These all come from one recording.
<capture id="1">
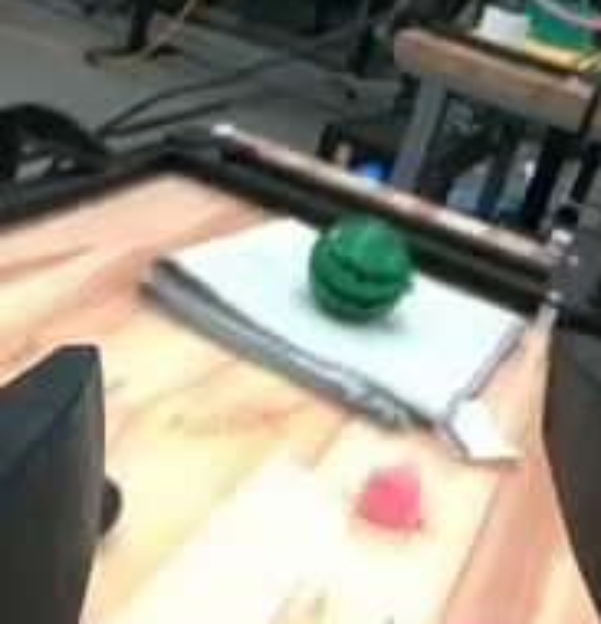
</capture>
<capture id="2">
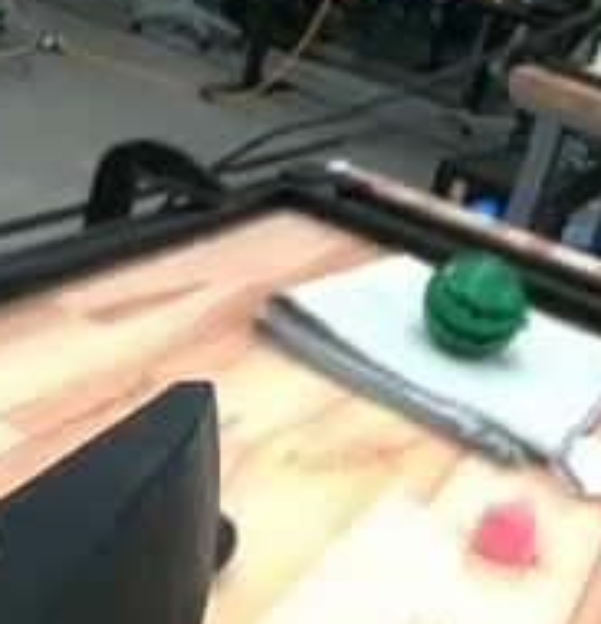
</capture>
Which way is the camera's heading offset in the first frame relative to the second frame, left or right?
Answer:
right
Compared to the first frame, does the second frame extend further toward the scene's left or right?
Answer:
left
